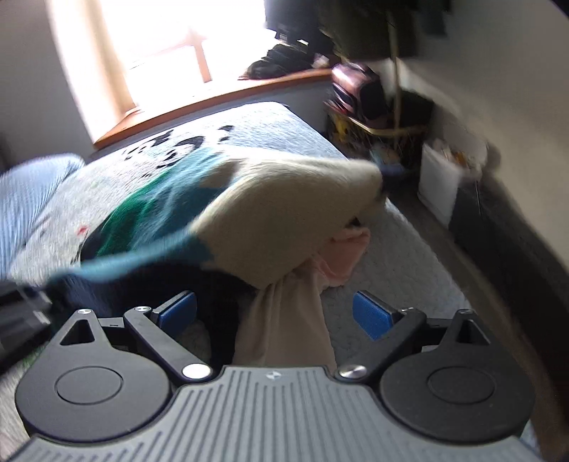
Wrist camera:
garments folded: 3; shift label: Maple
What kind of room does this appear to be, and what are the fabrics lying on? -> It looks like a bedroom, with the fabrics lying on a bed with a pale patterned cover.
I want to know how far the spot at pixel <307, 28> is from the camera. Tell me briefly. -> The camera is 0.816 m from the spot at pixel <307, 28>.
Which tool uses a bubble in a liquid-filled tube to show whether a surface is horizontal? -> A spirit level
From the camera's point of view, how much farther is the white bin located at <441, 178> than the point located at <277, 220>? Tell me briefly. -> I'd say 0.586 m.
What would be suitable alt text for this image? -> A two-fingered gripper reaches toward a pile of crumpled cloth on a bed near a bright window.
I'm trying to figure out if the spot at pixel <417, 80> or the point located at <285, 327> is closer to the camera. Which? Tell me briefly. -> Going with the point located at <285, 327>.
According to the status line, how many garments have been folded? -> 3 garments
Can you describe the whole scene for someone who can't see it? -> A dark gripper with two fingers points at a heap of rumpled fabrics in beige, teal, green and pink on a bed. Behind the bed is a bright window with a wooden sill holding some dark items. To the right, a narrow strip of floor runs along the wall, with a white container and other belongings near the far corner.
